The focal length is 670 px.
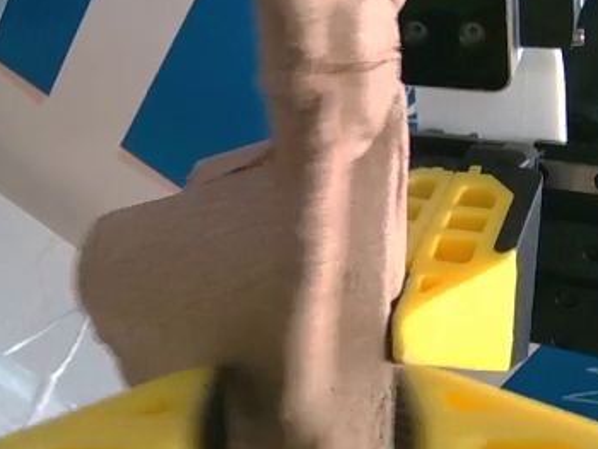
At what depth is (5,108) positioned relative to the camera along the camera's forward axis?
0.846 meters

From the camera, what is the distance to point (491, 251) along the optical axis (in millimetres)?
176

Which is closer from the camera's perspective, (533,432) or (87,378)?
(533,432)

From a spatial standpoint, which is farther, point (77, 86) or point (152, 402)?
point (77, 86)

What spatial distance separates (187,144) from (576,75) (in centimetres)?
58.9

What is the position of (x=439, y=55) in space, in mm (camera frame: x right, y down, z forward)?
(45, -54, 210)

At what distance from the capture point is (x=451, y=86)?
0.217m

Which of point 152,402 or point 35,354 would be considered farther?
point 35,354

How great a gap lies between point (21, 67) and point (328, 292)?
32.69 inches

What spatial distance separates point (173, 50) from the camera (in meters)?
0.762

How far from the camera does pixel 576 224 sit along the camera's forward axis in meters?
0.220

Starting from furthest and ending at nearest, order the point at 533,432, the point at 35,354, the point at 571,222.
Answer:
1. the point at 35,354
2. the point at 571,222
3. the point at 533,432

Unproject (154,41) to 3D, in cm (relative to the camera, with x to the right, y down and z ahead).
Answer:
(-16.8, -21.2, 76.3)

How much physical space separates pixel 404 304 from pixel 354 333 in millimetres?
71

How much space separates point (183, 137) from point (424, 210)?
2.088 feet

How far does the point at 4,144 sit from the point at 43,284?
21.9 cm

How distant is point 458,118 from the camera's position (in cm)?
23.2

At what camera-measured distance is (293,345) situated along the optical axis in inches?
3.72

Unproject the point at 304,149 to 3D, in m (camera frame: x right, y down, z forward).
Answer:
(0.001, -0.010, 0.087)

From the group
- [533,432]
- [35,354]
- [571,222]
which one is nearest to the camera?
[533,432]

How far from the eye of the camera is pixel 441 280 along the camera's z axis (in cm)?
17.2

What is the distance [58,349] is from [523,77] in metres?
0.622

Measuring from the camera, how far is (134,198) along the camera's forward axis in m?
0.847
